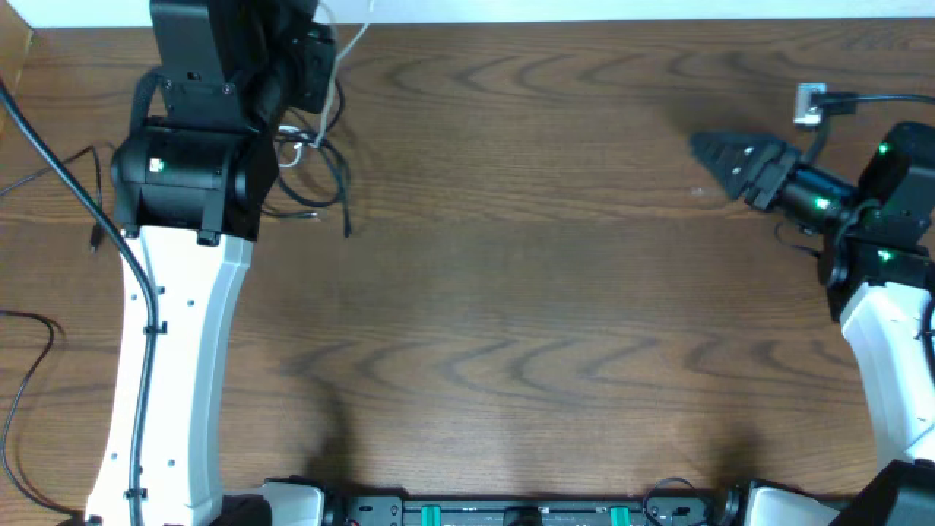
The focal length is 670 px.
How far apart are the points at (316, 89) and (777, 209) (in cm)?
45.3
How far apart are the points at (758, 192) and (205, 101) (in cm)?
49.2
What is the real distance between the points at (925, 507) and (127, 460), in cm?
46.9
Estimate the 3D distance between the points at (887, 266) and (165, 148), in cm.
55.3
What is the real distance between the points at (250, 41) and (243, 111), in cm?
4.4
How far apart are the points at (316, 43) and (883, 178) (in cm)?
48.9
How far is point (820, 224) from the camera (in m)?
0.632
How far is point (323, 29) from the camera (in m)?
0.531
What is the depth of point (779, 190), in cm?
64.5
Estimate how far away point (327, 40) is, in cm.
52.4
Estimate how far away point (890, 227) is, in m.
0.577
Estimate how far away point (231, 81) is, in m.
0.410
